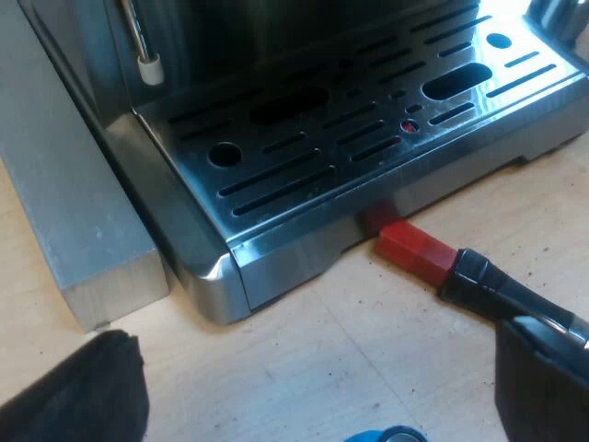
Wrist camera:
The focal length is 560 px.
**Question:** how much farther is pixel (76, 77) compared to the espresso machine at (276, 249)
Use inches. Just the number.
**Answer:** 1.9

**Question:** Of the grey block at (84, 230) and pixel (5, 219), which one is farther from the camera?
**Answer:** pixel (5, 219)

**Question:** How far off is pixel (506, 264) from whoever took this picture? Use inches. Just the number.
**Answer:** 14.3

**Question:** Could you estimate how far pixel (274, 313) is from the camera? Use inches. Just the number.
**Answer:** 13.1

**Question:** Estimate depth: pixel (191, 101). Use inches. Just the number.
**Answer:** 13.7

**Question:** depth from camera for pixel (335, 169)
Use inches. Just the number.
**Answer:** 12.8

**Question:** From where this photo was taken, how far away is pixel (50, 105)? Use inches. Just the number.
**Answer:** 13.5

